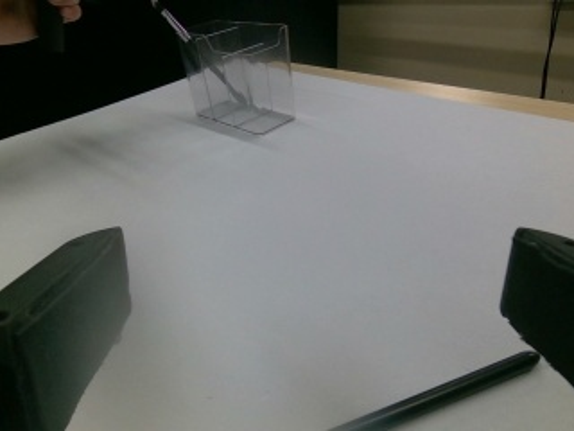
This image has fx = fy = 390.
Camera-to-box range? In millimetres, please. 393 mm
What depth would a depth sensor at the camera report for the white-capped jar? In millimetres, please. This photo doesn't show any white-capped jar.
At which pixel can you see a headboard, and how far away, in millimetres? The camera can't see the headboard from here.
camera to the pen near <438, 394> distance pls
In millimetres, please. 170 mm
